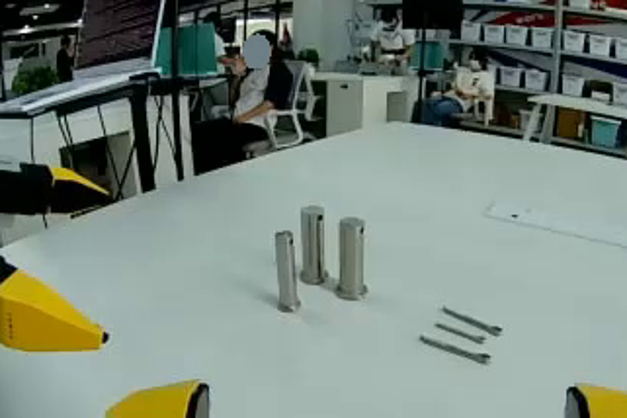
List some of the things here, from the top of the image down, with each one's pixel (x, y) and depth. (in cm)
1. white storage bin: [542, 38]; 460.4 cm
2. white storage bin: [571, 84]; 456.6 cm
3. white desk: [354, 102]; 358.0 cm

